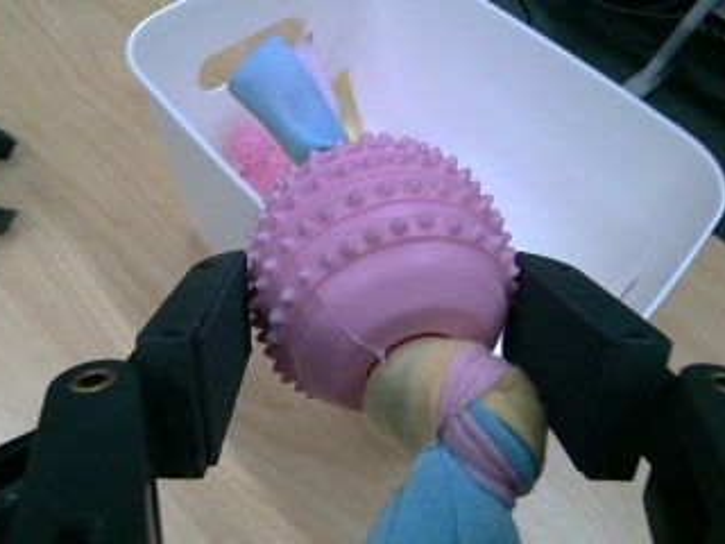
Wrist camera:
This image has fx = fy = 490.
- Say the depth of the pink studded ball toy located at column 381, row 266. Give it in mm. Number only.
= 82
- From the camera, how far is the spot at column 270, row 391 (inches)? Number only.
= 12.0
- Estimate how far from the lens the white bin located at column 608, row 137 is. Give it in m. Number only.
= 0.269
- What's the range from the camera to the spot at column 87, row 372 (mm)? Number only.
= 66
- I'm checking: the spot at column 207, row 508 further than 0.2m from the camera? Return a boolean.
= True
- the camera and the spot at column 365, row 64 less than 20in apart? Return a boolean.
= True
